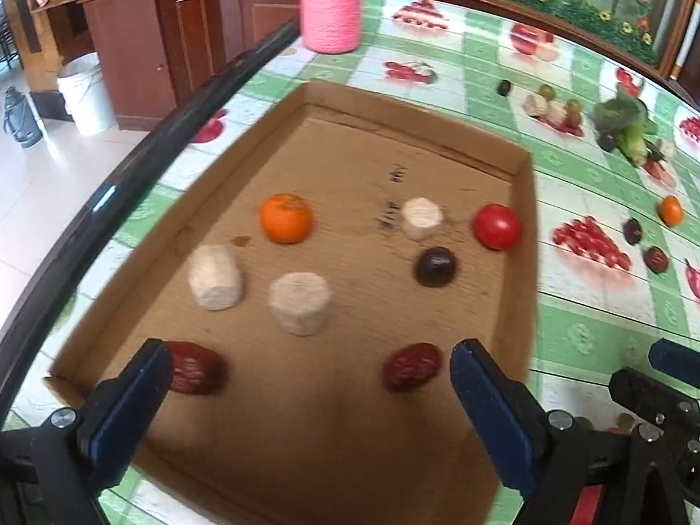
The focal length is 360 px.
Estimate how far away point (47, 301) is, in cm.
18.9
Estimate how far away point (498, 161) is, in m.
0.266
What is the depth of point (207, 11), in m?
1.167
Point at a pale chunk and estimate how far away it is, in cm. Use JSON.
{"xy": [299, 303], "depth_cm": 17.6}
